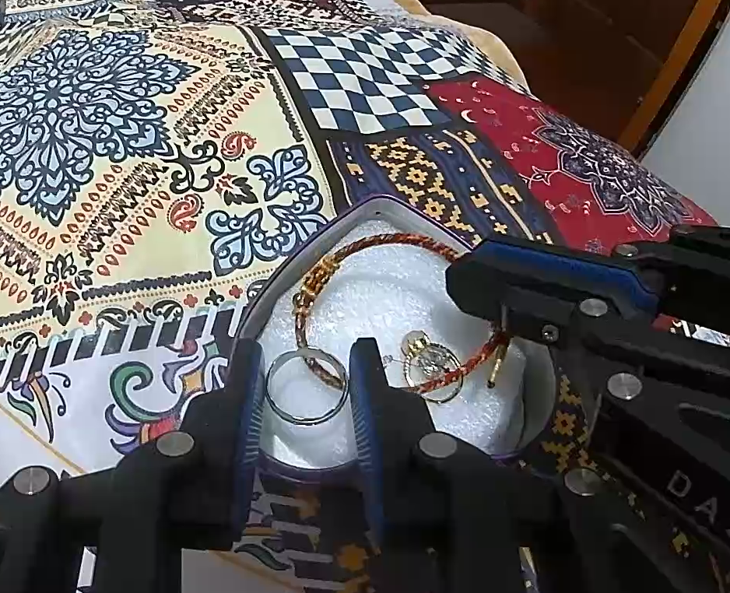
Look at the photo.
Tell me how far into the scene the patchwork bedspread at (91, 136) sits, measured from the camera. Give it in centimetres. 17.5cm
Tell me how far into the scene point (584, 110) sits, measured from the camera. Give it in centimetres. 151.4cm
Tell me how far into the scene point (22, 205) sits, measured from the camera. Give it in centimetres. 15.8cm
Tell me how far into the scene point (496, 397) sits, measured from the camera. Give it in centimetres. 14.6cm
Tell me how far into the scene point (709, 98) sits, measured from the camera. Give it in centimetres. 83.5cm
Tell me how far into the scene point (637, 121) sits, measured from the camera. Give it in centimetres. 101.1cm
